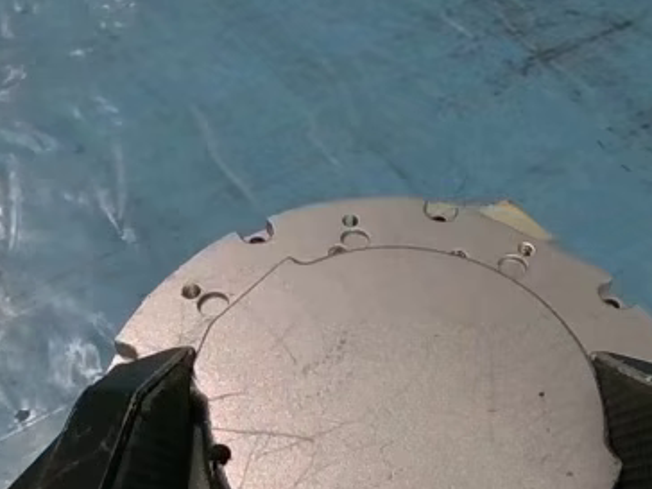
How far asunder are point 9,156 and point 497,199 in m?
0.14

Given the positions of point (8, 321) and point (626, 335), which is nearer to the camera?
point (626, 335)

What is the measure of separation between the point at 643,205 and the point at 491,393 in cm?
12.2

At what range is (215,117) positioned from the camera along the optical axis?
8.52 inches

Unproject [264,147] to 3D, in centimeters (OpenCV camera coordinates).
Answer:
(-1.8, -2.7, 20.7)

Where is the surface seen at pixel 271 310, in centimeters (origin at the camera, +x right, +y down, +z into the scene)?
(-0.8, 1.0, 10.4)

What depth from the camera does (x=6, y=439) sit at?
140 millimetres

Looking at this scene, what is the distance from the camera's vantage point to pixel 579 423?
92 millimetres

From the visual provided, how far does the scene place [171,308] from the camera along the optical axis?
4.36 inches

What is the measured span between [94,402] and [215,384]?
0.062 ft

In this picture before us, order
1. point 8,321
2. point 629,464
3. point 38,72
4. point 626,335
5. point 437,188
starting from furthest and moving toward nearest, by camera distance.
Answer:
point 38,72, point 437,188, point 8,321, point 626,335, point 629,464

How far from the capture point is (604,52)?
0.25 meters

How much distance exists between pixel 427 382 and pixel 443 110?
5.56 inches

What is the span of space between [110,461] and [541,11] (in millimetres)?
244

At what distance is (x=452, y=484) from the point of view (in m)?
0.09

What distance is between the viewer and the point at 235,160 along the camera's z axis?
0.664ft

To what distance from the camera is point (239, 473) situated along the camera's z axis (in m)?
0.09

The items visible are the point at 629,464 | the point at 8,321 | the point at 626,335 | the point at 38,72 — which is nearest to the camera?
the point at 629,464

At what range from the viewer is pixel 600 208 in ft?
0.63

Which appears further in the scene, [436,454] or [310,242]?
[310,242]

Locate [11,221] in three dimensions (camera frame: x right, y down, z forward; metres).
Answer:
(-0.082, -0.006, 0.183)
